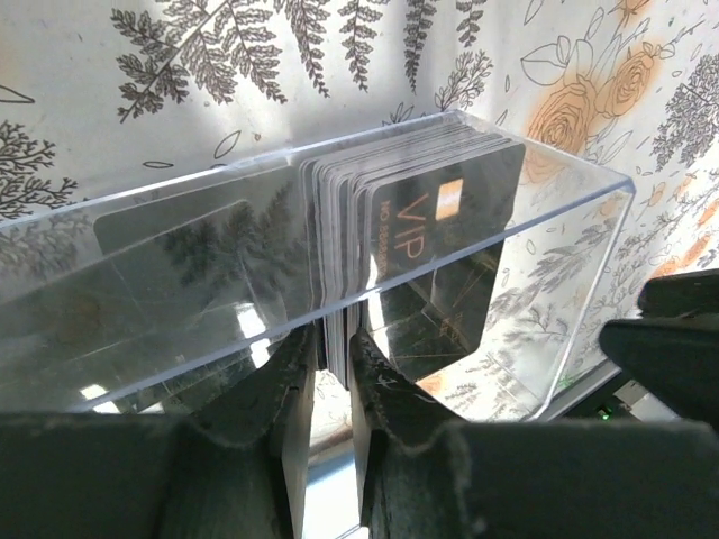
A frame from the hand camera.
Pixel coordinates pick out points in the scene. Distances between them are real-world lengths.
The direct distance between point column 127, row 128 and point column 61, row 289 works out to 1.7 in.
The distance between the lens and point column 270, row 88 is 4.8 in.
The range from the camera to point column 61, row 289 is 4.5 in.
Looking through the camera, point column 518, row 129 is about 7.2 in away.
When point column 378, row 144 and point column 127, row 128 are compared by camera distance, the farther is point column 378, row 144.
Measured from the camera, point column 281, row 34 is 4.6 in away.
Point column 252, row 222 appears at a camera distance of 5.2 in.
